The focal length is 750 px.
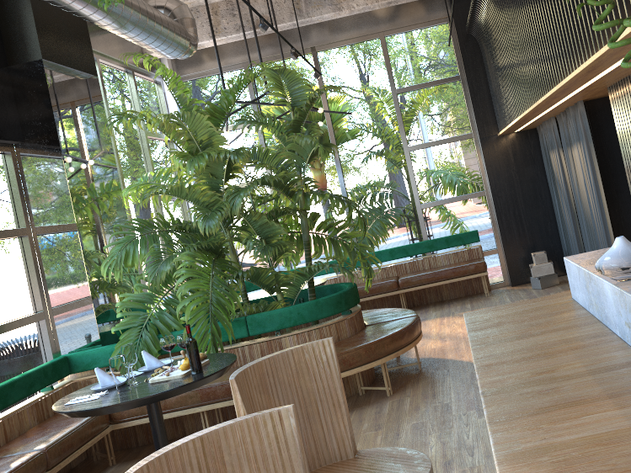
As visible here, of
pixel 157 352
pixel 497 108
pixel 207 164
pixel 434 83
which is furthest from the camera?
pixel 434 83

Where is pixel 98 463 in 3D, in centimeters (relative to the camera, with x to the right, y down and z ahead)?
(-165, 174, 620)

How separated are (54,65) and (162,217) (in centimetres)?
159

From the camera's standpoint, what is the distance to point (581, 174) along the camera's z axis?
7093 millimetres

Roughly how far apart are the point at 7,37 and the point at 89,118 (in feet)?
3.22

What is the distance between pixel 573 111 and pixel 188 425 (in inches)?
175

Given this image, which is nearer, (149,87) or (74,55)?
(74,55)

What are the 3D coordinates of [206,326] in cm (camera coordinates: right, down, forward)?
(-81, 68, 593)

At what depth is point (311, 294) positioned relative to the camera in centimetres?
700

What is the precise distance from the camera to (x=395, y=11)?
32.8ft

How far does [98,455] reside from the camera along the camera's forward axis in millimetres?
6237

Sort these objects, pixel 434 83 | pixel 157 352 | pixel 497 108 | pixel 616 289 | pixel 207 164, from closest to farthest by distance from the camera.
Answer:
pixel 616 289 < pixel 157 352 < pixel 207 164 < pixel 497 108 < pixel 434 83

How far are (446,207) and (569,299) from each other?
300 inches

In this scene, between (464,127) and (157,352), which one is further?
(464,127)

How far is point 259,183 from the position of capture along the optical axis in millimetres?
6226

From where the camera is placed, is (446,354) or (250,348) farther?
(446,354)

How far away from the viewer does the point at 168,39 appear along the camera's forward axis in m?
7.68

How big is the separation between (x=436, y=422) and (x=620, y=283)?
3.34 metres

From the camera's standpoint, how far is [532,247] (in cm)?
980

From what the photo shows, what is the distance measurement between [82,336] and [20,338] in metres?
0.49

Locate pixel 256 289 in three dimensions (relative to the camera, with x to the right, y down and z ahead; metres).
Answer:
(-0.77, 0.70, 10.32)

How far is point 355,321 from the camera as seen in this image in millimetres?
6473

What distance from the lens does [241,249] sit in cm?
1068
